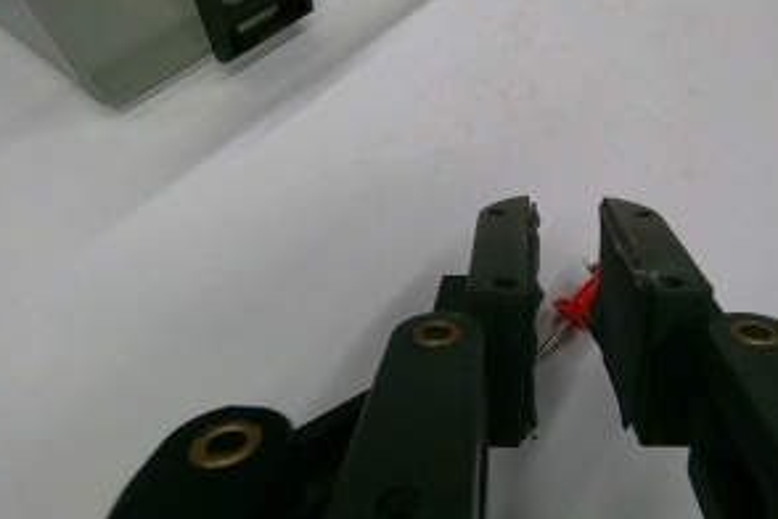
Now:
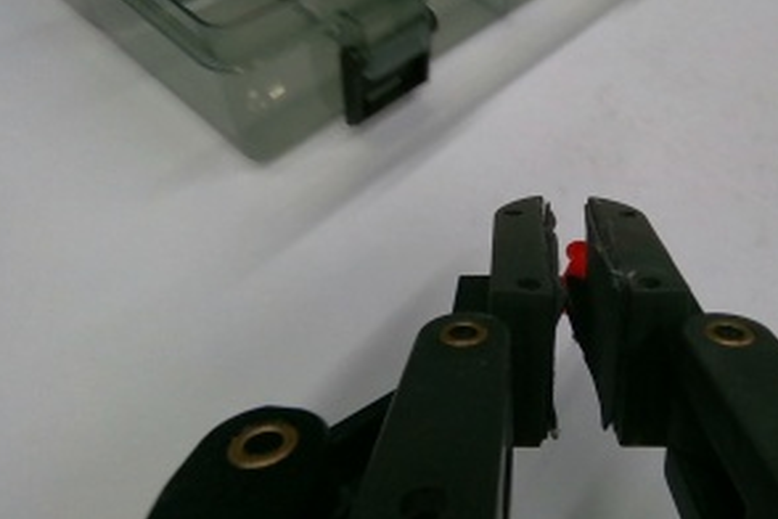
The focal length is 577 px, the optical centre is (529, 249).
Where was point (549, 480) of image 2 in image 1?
hidden
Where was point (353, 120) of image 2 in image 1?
[223, 56]
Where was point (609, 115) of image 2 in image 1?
[524, 43]
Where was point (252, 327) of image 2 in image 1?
[104, 290]
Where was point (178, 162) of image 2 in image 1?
[17, 110]
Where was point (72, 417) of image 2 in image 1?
out of view
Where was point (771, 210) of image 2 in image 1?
[700, 140]
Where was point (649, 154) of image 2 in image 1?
[567, 84]
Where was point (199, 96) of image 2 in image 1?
[29, 30]
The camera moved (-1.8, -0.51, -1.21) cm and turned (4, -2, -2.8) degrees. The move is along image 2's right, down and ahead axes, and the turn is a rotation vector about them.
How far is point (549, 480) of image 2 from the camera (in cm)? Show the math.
Same point in image 1: hidden, so can't triangulate
Estimated depth ≈ 11.6 cm
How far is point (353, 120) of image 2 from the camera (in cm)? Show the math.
Same point in image 1: (223, 56)
Lens distortion: small
Without the rotation = (223, 56) rotated by (-4, 2, 2.8) degrees = (263, 89)
Disparity in x = 263 - 353 = -90 px
Pixels from centre = 263 - 529 = -266 px
Depth = (focal length · move right - pixels from centre · move ahead) / disparity = (577 · (-1.8) - (-266) · (-1.21)) / (-90) = (-1038.6 - 321.86) / (-90) = -1360.46 / (-90) = 15.1 cm
